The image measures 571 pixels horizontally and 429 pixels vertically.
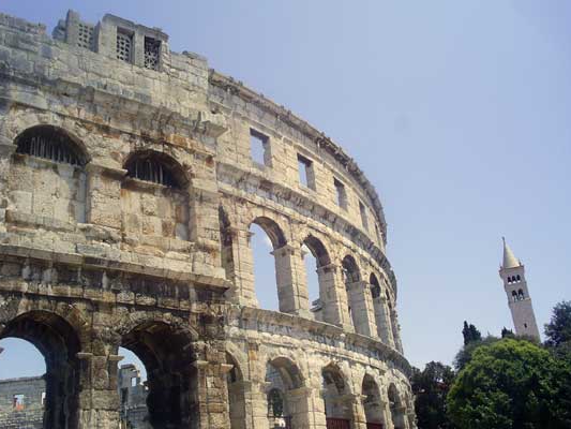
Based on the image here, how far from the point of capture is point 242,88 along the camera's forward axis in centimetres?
1918

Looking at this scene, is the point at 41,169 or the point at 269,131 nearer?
the point at 41,169

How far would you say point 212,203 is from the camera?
11121 mm

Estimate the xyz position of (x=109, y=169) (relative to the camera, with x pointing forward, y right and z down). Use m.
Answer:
(10.16, -2.88, -0.73)

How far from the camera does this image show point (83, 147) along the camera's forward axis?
10095mm

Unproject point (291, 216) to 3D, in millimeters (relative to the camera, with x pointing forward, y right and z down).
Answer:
(19281, 200, 50)

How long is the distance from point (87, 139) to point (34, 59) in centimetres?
156

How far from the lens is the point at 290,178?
789 inches

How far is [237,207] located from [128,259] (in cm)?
814

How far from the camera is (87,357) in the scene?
28.8 ft

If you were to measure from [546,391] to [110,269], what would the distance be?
56.9ft

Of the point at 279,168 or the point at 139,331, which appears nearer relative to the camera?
the point at 139,331

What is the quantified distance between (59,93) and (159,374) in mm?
4963

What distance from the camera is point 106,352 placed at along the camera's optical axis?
8975mm

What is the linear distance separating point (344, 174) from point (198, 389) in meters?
15.2

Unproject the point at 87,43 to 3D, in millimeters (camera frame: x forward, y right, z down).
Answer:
(11150, -3558, -3067)

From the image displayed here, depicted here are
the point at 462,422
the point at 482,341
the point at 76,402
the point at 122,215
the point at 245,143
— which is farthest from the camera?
the point at 482,341

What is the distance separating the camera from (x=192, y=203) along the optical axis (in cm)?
1092

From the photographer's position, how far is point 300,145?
70.0 ft

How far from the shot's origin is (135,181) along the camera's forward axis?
1064 centimetres

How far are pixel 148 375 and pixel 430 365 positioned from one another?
24458 mm

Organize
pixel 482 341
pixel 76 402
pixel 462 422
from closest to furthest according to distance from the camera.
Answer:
pixel 76 402 → pixel 462 422 → pixel 482 341
